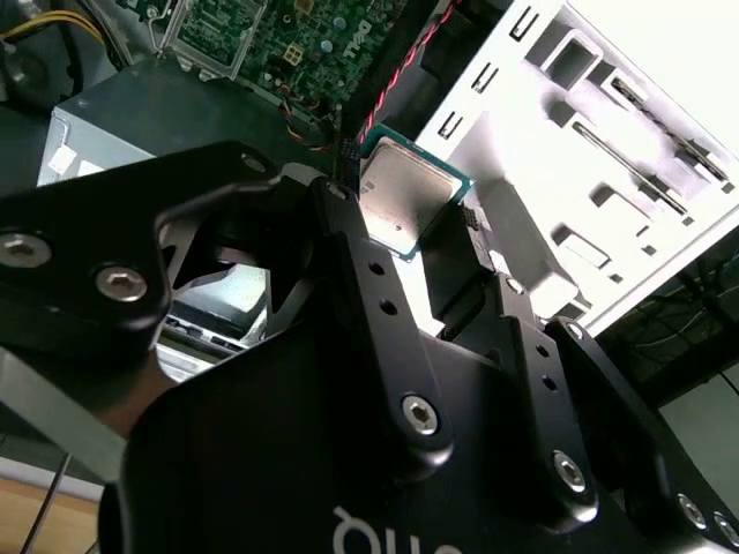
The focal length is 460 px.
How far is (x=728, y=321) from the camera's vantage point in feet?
3.907

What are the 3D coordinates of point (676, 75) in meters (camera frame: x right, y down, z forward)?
(0.232, -0.150, 0.340)

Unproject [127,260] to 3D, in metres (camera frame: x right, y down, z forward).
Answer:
(-0.037, -0.002, 0.070)

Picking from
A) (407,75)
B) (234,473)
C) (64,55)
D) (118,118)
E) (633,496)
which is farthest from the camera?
(64,55)

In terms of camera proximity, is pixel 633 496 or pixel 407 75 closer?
pixel 633 496

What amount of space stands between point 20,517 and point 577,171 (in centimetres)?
114.3

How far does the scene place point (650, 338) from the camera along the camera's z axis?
1.634m

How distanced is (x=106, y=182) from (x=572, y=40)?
0.311 m

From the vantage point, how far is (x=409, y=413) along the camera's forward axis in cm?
6.7

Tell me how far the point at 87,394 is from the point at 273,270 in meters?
0.058

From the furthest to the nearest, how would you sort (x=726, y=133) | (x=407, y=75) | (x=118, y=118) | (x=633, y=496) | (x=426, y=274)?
1. (x=726, y=133)
2. (x=118, y=118)
3. (x=407, y=75)
4. (x=426, y=274)
5. (x=633, y=496)

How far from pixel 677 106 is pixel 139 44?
0.401m

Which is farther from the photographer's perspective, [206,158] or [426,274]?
[426,274]

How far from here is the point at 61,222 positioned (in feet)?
0.227

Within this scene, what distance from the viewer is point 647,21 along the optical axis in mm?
317

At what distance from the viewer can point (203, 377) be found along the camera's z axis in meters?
0.066

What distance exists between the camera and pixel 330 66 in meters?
0.319

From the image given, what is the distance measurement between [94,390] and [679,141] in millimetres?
428

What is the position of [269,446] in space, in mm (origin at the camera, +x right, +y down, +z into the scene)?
(-13, 23, 62)

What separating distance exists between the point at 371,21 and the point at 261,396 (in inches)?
11.86

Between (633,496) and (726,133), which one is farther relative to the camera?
(726,133)

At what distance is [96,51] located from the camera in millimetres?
319

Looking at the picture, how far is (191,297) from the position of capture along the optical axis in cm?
25.9
